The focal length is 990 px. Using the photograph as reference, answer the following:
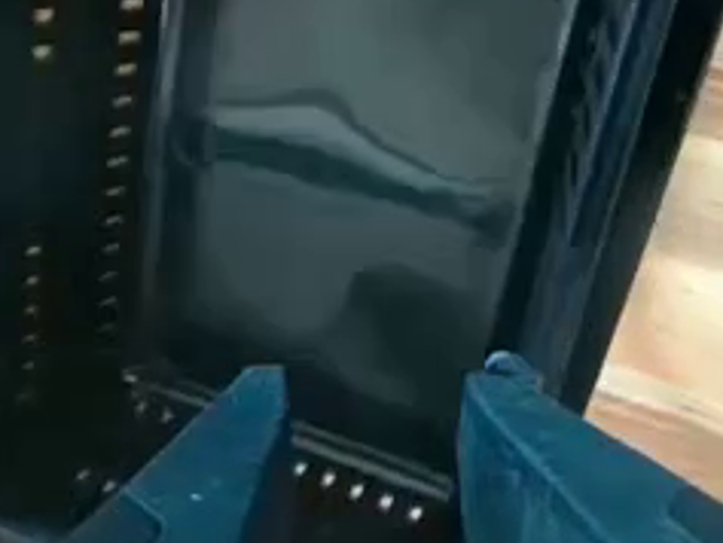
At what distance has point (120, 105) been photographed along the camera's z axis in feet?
0.679

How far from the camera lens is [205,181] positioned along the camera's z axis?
0.225 meters

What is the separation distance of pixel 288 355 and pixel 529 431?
148 mm

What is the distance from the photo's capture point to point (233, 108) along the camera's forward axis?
0.218 m

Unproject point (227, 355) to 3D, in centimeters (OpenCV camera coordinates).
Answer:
(-3.3, 2.0, 23.8)

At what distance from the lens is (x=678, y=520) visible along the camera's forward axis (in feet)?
0.240

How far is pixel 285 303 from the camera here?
0.229 metres

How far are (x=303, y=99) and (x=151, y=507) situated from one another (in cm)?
15.1

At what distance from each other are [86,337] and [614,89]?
136mm

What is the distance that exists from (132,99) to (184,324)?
0.058 meters

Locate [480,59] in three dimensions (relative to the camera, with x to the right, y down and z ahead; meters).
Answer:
(0.024, -0.043, 0.200)

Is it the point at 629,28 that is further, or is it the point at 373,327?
the point at 373,327

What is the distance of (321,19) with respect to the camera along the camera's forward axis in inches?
8.10

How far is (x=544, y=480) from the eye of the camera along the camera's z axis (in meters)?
0.080

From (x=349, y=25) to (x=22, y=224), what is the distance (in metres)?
0.078

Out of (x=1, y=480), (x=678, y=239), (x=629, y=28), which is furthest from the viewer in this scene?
(x=678, y=239)

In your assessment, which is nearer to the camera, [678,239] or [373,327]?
[373,327]

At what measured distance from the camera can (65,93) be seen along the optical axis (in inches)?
7.51

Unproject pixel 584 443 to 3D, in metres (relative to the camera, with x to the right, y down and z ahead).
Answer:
(0.019, 0.015, 0.087)

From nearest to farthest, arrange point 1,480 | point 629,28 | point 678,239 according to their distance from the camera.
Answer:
point 629,28 < point 1,480 < point 678,239

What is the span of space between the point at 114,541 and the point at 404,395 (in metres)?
0.164

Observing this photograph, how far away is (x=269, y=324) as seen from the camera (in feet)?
0.762
